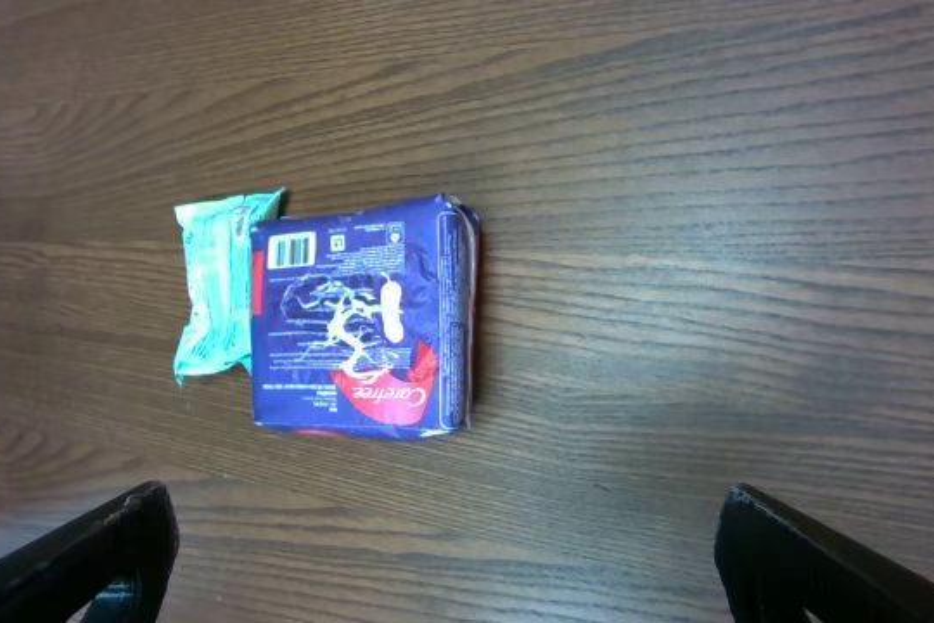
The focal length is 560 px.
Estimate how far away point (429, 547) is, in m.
0.33
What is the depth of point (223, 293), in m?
0.37
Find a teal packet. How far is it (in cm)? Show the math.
Position in the image: (215, 222)
Opposite edges: (227, 368), (229, 198)
Apparent size = √((229 − 227)² + (368 − 198)²) = 170 px
True size ≈ 11.6 cm
Distance = focal length × true size / apparent size = 560 × 11.6 / 170 = 38.2 cm
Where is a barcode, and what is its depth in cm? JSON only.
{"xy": [293, 248], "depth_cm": 31.1}
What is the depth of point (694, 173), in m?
0.29
